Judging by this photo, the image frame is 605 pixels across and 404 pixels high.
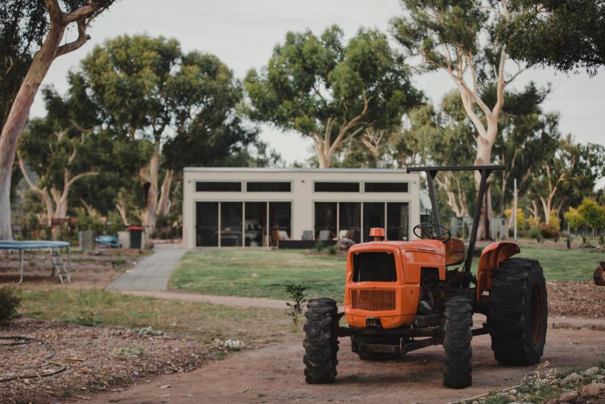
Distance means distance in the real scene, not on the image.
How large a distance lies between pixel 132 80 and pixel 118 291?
34.8m

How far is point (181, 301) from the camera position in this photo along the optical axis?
572 inches

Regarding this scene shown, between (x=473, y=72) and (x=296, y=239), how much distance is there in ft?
42.1

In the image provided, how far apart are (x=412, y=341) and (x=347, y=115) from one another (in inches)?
1708

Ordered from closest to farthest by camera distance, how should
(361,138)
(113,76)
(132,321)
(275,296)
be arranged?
(132,321) → (275,296) → (113,76) → (361,138)

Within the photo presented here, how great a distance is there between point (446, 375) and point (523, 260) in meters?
2.15

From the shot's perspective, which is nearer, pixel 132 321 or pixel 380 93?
pixel 132 321

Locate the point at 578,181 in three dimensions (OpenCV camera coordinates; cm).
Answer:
(2130, -160, 5816)

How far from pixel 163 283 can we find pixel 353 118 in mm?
33732

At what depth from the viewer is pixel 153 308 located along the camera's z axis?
13422 millimetres

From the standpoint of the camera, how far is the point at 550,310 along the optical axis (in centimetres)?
1297

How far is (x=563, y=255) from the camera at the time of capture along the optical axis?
90.1 ft

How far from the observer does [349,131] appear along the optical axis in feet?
181

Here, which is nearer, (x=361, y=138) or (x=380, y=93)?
(x=380, y=93)

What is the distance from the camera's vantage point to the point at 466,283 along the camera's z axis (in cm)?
854

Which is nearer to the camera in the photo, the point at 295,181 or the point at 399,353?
the point at 399,353

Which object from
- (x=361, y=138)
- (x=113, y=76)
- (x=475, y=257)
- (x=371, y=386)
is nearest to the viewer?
(x=371, y=386)

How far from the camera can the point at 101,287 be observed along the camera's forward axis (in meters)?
17.3

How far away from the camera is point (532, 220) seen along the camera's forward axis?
63906mm

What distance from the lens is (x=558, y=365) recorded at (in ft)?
25.9

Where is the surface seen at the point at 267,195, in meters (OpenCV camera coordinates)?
(-1.79, -0.34, 39.03)

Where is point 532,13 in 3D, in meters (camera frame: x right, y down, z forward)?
(5.20, -4.26, 17.05)

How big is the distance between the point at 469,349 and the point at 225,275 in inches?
556
